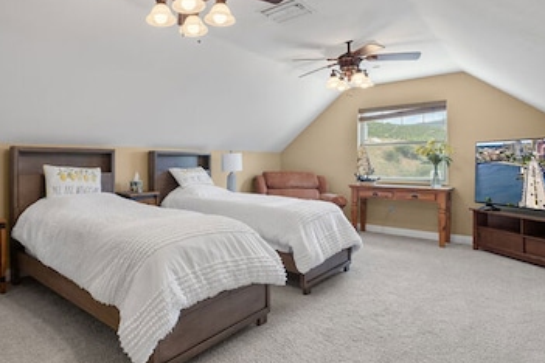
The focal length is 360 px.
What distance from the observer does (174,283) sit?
192 cm

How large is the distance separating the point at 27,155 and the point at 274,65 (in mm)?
3134

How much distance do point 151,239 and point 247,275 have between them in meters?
0.70

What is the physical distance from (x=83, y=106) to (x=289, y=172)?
395cm

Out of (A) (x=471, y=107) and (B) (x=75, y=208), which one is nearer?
(B) (x=75, y=208)

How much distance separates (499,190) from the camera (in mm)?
5193

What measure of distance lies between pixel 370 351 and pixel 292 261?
1106mm

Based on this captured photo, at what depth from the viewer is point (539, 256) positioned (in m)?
4.76

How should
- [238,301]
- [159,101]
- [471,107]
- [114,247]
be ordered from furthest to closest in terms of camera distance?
1. [471,107]
2. [159,101]
3. [238,301]
4. [114,247]

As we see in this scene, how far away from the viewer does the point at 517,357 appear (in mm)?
2668

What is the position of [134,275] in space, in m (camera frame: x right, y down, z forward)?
(-0.79, 0.53, 1.92)

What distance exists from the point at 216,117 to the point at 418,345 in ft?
11.3

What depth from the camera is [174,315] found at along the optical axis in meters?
1.85

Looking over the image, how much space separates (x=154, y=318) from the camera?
5.92ft

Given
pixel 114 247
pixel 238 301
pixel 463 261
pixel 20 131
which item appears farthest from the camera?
pixel 463 261

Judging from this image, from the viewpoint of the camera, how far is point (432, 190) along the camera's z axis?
553cm

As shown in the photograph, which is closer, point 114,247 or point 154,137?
point 114,247

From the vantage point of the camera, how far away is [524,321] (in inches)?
128

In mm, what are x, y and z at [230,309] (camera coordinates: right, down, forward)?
(-312, 832, 2404)

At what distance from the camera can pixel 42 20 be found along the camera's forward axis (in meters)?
2.36

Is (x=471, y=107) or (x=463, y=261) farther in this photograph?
(x=471, y=107)

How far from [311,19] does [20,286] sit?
3.68m

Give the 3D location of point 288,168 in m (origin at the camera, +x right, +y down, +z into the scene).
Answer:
(0.18, -0.28, 7.31)
